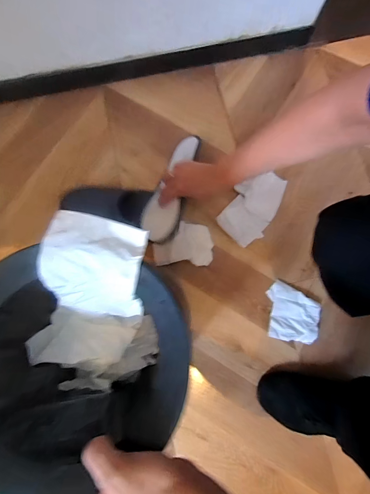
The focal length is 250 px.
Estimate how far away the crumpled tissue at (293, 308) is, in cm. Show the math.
Endpoints: (283, 281), (283, 341)
Physical size ≈ 13.5 cm
Size in pixels = 341 − 281 = 60 px
Distance from the camera = focal length × physical size / size in pixels = 250 × 13.5 / 60 = 56.2 cm
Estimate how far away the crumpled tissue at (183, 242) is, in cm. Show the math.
Endpoints: (152, 245), (213, 245)
Physical size ≈ 14.3 cm
Size in pixels = 213 − 152 = 61 px
Distance from the camera = focal length × physical size / size in pixels = 250 × 14.3 / 61 = 58.6 cm
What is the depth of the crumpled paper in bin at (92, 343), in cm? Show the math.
Endpoints: (26, 344), (156, 358)
Physical size ≈ 20.3 cm
Size in pixels = √((156 − 26)² + (358 − 344)²) = 131 px
Distance from the camera = focal length × physical size / size in pixels = 250 × 20.3 / 131 = 38.7 cm
